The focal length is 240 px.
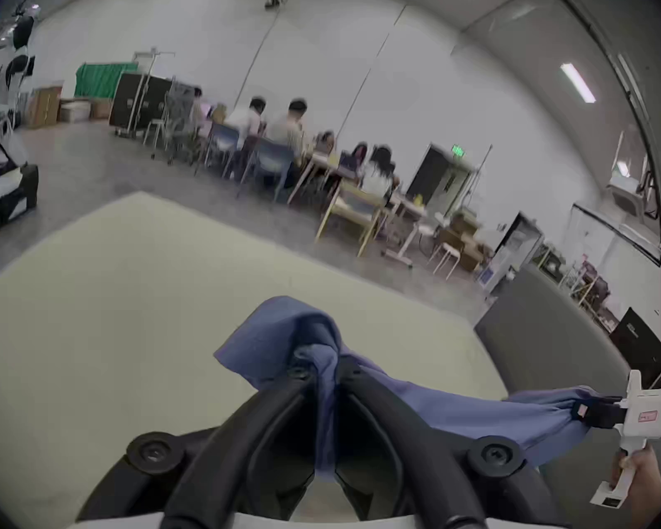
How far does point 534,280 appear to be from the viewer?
899 mm

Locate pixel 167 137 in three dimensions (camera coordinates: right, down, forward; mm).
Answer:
(-2301, -1779, 2479)

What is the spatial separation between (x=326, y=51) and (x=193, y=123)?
3.599 m

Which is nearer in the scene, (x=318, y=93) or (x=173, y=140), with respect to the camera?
(x=173, y=140)

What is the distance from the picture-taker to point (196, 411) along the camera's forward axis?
36.3 cm

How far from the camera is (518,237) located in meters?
3.698

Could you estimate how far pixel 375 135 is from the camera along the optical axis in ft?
16.096

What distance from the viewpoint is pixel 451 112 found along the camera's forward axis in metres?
4.512

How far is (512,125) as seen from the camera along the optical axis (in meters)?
4.466

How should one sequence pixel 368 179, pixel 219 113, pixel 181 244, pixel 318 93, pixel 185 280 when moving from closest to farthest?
pixel 185 280 < pixel 181 244 < pixel 368 179 < pixel 219 113 < pixel 318 93

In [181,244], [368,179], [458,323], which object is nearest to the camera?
[181,244]

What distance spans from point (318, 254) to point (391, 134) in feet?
13.817

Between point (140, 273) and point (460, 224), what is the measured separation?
624.1cm

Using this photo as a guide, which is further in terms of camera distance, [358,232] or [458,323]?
[358,232]

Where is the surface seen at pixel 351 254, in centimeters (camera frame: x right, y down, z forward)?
(24.4, -11.3, 268.5)

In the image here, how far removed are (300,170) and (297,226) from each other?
91.9 cm

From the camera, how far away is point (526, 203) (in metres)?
5.548

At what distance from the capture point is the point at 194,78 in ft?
13.045

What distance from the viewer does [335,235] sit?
2.965 metres

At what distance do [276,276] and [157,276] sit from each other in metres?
0.425

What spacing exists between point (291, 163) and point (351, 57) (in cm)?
389.3

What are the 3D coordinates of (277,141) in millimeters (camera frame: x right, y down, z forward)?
(-588, -1363, 2337)

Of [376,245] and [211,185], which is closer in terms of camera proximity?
[211,185]
